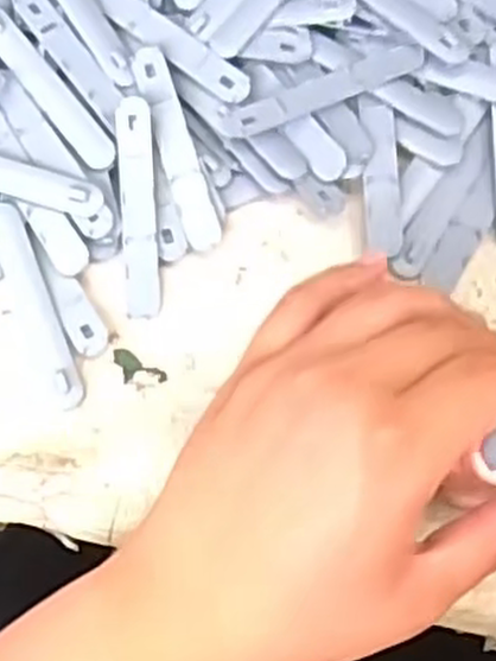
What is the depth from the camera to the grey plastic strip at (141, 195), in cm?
38.5
